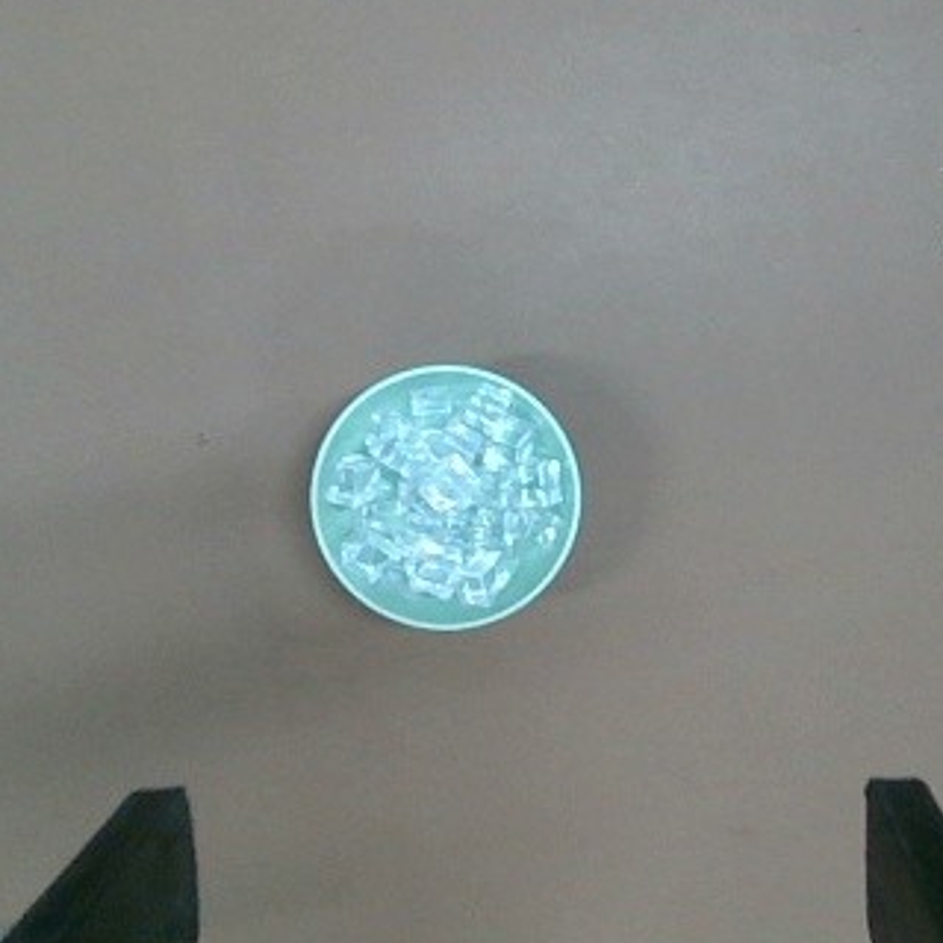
How far off are the gripper fingertips from the ice bowl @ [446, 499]? Give it in cm. Answer in a sentence. -> The fingertips are 42.4 cm from the ice bowl.
